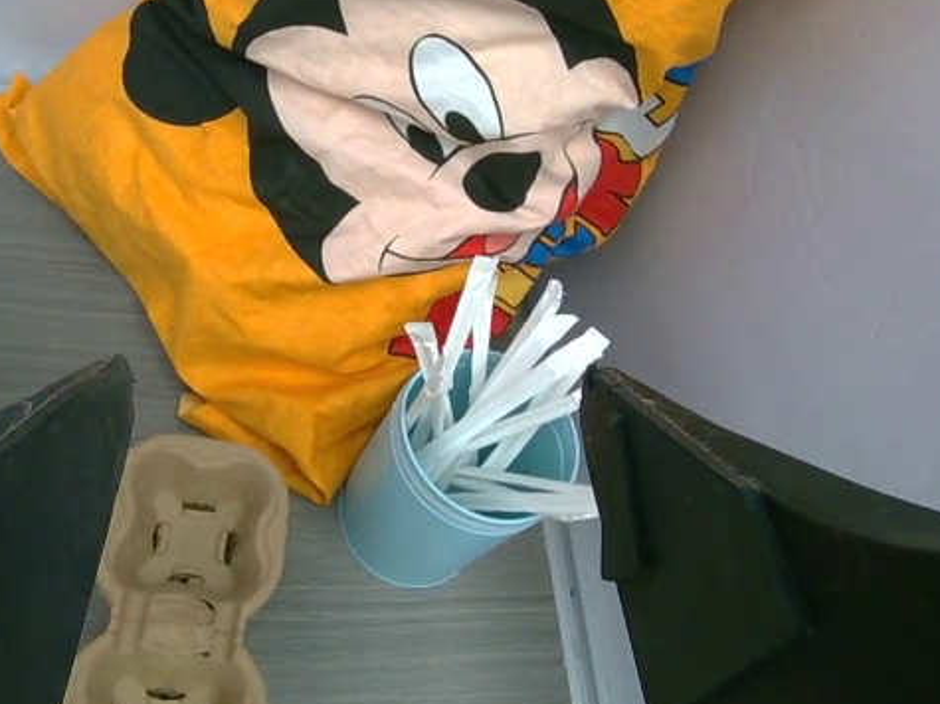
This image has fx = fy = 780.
**Question:** After a 180 millimeters push forward along its pointing axis, is the end effector still shy of the straw cup at pixel (456, 497)? Answer yes or no.
**Answer:** no

**Question:** The straw cup at pixel (456, 497), left or right of the fingertips, and how much?
**Answer:** 52 millimeters right

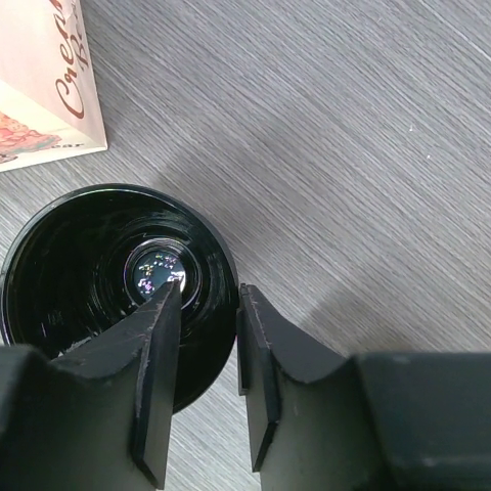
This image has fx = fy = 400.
**Question:** After a 69 millimeters push forward along its pointing axis, is the end effector still shy of the cup at pixel (92, 276)? Answer yes or no.
**Answer:** no

**Question:** The cup at pixel (92, 276), left or right of the fingertips, and how much?
**Answer:** 57 millimeters left

